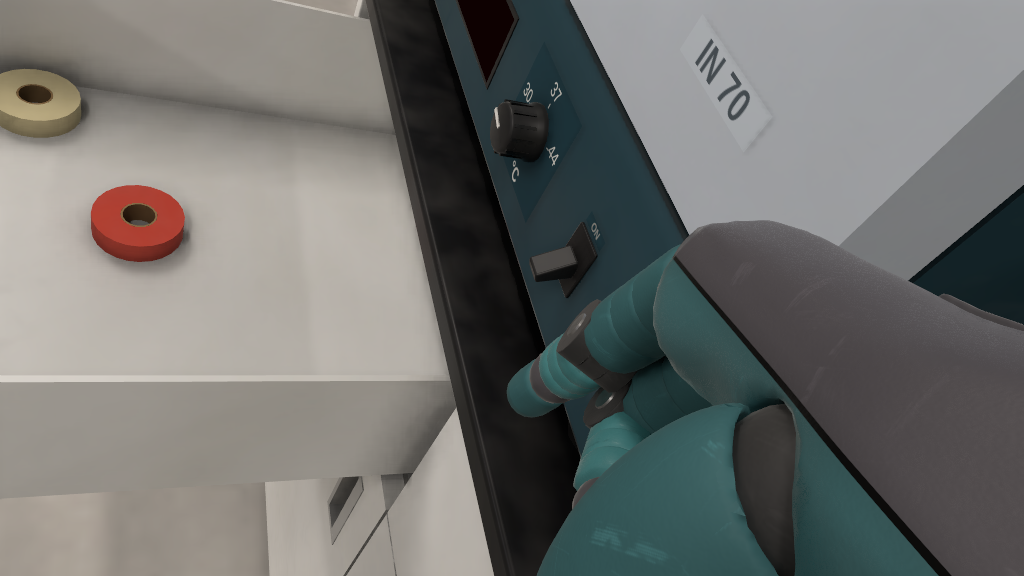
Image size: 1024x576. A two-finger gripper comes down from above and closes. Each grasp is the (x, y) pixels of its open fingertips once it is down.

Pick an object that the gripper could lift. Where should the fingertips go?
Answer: [[75, 223], [196, 231]]

